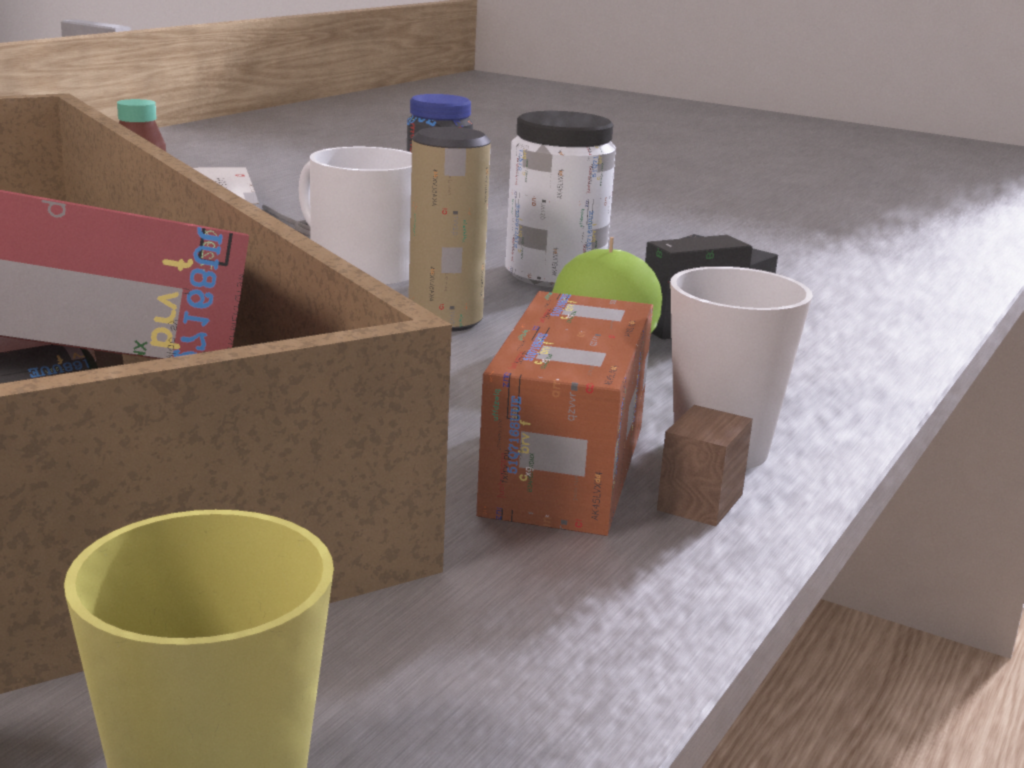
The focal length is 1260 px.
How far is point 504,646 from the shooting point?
0.524 meters

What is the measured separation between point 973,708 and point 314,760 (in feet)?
5.048

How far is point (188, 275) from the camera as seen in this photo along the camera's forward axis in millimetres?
539

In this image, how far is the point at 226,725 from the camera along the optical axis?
35.9 centimetres

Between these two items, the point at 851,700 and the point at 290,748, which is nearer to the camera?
the point at 290,748

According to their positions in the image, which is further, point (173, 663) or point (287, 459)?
point (287, 459)

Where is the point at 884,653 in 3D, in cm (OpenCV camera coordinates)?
(55.8, 40.4, 189.0)

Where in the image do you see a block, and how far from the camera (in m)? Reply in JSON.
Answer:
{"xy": [704, 464], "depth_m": 0.624}

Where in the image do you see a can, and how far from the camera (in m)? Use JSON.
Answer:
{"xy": [449, 223], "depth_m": 0.846}

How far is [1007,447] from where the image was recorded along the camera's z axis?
1.801 metres

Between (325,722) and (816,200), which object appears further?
(816,200)

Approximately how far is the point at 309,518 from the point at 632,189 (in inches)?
33.75

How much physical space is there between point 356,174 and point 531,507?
1.322ft

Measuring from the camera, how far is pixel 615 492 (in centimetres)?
62.7

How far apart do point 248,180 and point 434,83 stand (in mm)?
789

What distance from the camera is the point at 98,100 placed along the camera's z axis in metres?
1.401

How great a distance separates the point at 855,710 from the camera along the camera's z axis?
1.754m

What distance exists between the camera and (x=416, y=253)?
86.4cm

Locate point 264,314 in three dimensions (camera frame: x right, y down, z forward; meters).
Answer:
(-0.134, -0.038, 0.682)
